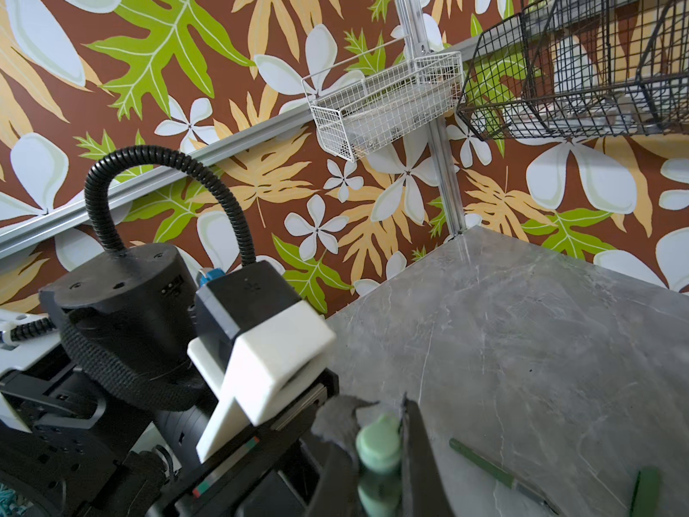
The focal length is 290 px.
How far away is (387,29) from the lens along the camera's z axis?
0.616 m

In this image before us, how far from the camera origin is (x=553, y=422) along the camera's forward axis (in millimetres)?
334

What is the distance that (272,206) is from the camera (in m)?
0.644

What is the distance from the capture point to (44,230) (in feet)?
1.667

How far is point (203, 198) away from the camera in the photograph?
59.5 centimetres

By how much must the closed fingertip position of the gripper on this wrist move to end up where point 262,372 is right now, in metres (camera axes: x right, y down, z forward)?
(-0.033, -0.016, 0.001)

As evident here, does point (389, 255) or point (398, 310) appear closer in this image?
point (398, 310)

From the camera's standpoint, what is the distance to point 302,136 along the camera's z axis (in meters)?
0.625

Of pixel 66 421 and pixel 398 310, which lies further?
pixel 398 310

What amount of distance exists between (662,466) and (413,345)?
1.077ft

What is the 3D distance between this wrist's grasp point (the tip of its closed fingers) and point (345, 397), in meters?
0.010

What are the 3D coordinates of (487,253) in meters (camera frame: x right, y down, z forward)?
(0.334, -0.010, 0.645)

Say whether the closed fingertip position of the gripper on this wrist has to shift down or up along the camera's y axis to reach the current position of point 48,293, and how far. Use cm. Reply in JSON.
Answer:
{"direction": "up", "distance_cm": 3.3}

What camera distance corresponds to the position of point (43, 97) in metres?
0.482

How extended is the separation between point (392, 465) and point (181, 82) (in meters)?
0.637

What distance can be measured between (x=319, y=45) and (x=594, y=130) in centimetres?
51.0

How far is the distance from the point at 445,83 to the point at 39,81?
639mm

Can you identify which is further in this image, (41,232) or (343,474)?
(41,232)

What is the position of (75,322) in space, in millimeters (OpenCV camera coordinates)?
(-124, 28, 148)

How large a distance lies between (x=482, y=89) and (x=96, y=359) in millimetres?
651

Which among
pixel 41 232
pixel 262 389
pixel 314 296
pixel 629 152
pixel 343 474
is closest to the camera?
pixel 343 474

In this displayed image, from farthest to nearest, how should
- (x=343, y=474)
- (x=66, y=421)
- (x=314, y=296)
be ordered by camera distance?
1. (x=314, y=296)
2. (x=66, y=421)
3. (x=343, y=474)

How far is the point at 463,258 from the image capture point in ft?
2.206

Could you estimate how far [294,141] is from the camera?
0.621 meters

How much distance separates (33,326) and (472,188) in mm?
765

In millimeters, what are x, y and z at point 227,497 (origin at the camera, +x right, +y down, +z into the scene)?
(-48, 93, 127)

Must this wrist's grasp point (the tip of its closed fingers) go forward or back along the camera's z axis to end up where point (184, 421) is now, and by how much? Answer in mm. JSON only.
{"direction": "forward", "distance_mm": 81}
